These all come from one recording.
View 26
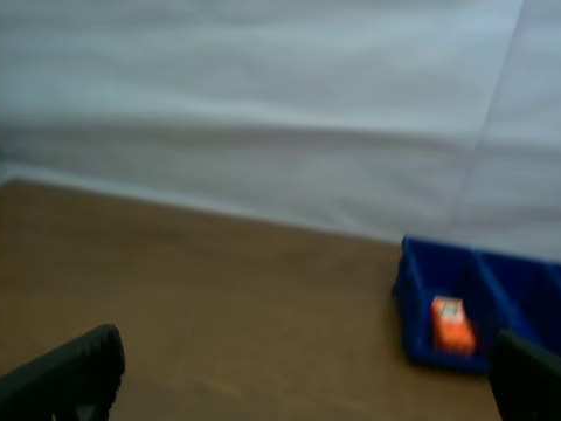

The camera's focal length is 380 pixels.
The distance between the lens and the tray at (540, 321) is 0.47 m.
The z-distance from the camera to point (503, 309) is 0.39 m.
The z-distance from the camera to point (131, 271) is 0.51 m.
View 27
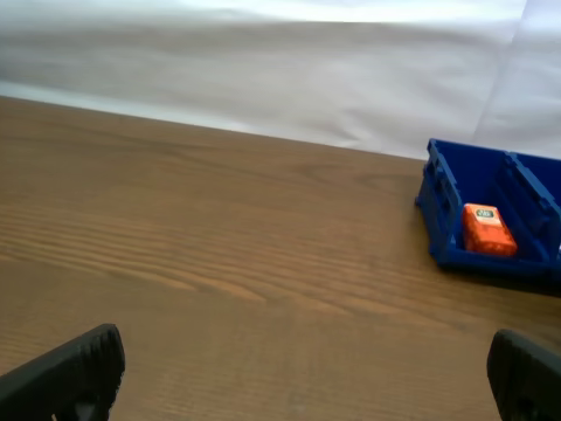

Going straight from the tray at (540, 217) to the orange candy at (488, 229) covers 0.05 m.
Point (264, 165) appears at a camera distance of 0.53 m.
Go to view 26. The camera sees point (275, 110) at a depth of 0.58 m.
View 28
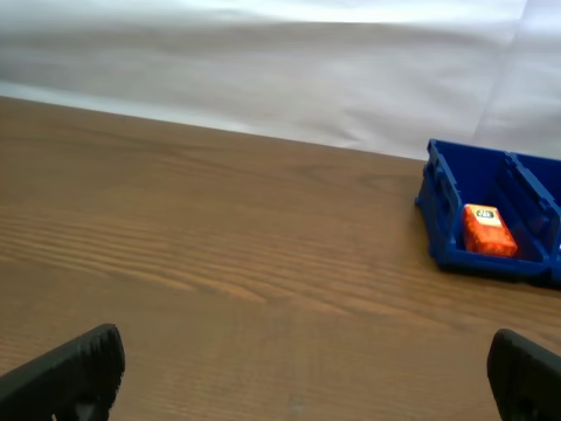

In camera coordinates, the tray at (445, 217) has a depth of 0.37 m.
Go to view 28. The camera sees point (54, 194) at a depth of 0.43 m.
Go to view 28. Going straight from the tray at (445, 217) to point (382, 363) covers 0.16 m.
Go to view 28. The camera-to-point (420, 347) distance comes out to 0.30 m.
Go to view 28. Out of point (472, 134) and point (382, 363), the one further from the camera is point (472, 134).
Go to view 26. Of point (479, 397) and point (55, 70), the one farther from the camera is point (55, 70).
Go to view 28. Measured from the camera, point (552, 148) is 0.54 m away.
